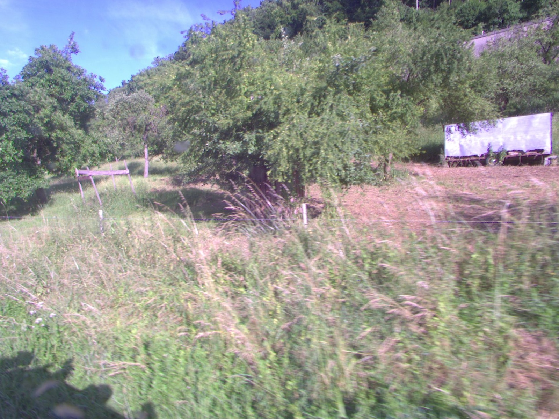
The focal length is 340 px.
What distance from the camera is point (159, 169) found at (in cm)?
3672

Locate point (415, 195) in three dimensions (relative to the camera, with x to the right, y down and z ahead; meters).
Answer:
(5.30, -0.54, 13.62)

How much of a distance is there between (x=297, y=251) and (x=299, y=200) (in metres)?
4.52

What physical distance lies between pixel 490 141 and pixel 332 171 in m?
16.2

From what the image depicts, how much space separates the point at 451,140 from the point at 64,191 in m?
21.8

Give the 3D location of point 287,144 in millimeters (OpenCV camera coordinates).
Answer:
(148, -1274, 7012)

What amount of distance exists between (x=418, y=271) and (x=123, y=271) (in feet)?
14.9

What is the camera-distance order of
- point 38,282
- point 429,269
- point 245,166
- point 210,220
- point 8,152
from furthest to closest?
1. point 8,152
2. point 210,220
3. point 245,166
4. point 38,282
5. point 429,269

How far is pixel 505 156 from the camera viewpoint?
18.8 metres

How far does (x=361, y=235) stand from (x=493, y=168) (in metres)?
13.2

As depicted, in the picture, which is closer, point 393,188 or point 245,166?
point 245,166

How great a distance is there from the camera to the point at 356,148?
8972mm

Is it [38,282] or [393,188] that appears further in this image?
[393,188]

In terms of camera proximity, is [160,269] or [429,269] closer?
[429,269]

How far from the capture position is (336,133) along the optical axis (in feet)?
22.4

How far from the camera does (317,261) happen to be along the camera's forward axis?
14.0 feet

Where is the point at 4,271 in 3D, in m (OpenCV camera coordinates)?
(-4.91, 1.06, 5.90)

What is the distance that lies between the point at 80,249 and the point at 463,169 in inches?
735

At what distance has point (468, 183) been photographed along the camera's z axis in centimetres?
1545

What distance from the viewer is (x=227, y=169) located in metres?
9.54

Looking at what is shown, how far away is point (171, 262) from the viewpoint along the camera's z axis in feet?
18.8

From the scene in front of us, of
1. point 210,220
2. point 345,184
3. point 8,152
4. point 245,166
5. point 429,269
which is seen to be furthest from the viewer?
point 8,152

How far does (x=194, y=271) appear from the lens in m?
5.21
